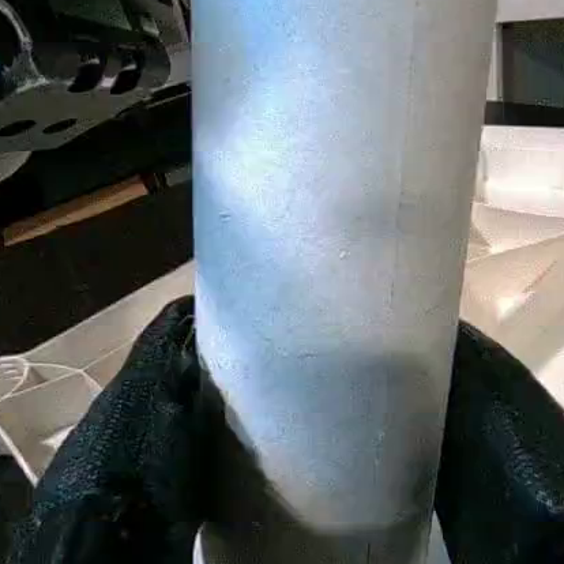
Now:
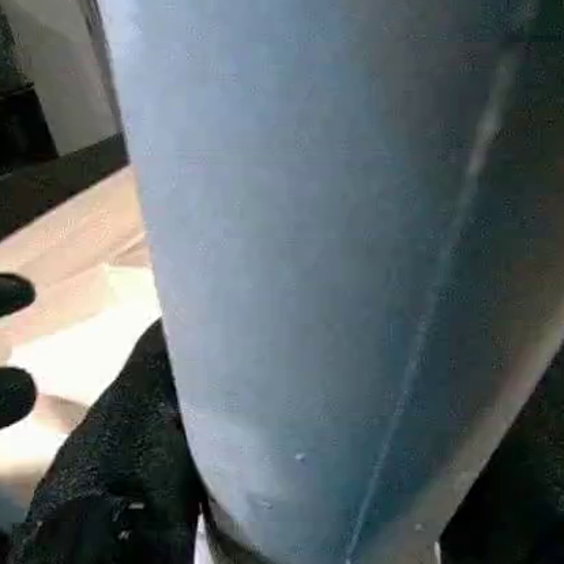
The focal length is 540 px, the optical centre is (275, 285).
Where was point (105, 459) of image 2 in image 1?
on the gripper
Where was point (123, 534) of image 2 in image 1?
on the gripper
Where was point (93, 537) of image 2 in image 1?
on the gripper
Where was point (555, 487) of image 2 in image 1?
on the gripper
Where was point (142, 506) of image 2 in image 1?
on the gripper
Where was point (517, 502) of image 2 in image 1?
on the gripper
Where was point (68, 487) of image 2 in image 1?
on the gripper
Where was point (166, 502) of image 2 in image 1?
on the gripper
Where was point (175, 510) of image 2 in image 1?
on the gripper
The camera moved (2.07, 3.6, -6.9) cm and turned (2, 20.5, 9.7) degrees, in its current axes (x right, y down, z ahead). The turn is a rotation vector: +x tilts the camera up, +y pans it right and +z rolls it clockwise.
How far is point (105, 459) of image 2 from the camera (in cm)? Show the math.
In image 1: it moves with the camera, so can't triangulate
Estimated depth ≈ 6.9 cm
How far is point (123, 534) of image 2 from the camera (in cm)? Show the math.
In image 1: it moves with the camera, so can't triangulate
Estimated depth ≈ 6.2 cm
